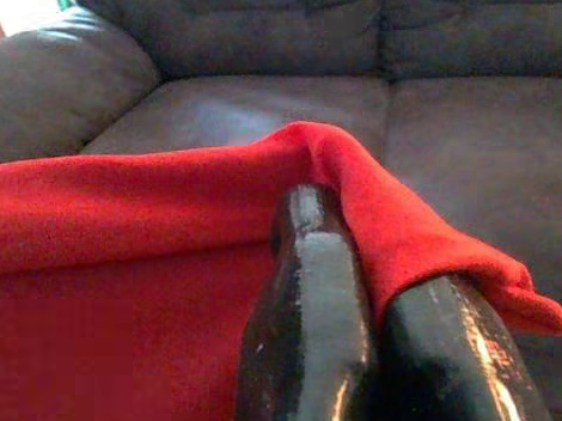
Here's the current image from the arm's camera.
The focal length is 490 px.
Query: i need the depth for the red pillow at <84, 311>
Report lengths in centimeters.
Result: I'd estimate 10.4 centimeters.
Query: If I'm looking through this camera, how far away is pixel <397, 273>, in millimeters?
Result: 63 millimeters, roughly.
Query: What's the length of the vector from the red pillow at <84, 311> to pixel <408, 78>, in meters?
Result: It's about 0.825 meters.
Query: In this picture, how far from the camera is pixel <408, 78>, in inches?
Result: Maybe 33.1 inches.
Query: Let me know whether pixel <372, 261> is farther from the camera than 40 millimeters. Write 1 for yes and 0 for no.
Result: 1
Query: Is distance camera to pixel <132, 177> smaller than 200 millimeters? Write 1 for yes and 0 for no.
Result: 1
